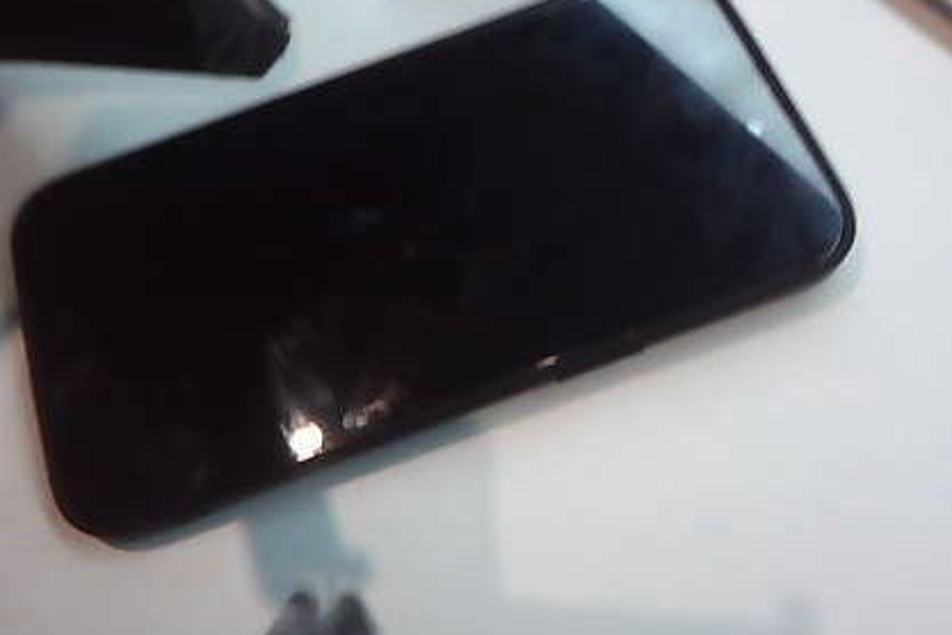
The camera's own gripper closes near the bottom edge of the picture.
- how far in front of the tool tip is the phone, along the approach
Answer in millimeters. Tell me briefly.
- 113 mm ahead.
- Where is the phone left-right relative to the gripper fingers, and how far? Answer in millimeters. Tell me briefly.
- Approximately 5 mm to the right.
